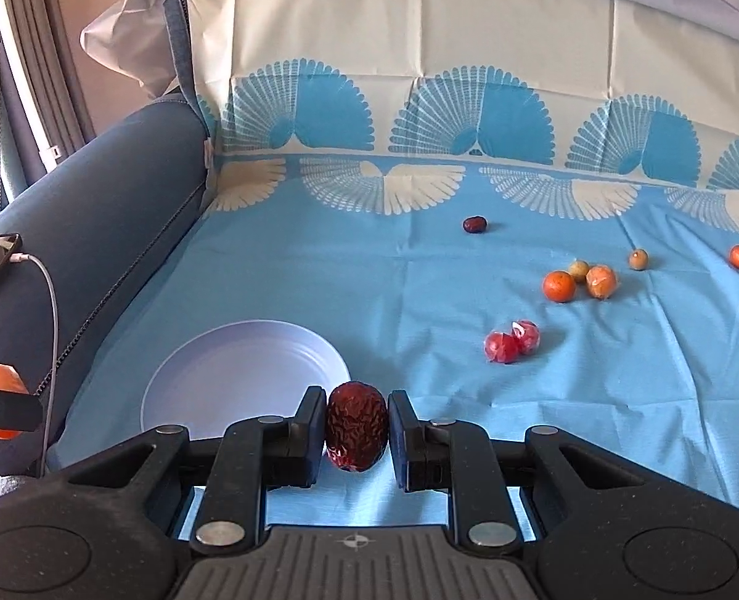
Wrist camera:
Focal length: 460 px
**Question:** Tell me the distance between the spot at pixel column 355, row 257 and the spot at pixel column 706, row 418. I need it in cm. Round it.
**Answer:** About 45 cm apart.

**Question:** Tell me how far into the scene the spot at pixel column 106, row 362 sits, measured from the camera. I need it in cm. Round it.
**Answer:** Looks like 44 cm.

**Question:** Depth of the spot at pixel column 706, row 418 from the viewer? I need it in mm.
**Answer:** 349 mm, roughly.

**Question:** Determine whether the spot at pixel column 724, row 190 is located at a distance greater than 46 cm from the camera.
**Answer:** Yes

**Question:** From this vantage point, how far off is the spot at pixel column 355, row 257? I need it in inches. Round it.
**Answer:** Estimated at 23 in.

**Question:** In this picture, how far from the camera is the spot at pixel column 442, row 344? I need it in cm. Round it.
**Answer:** 47 cm or so.

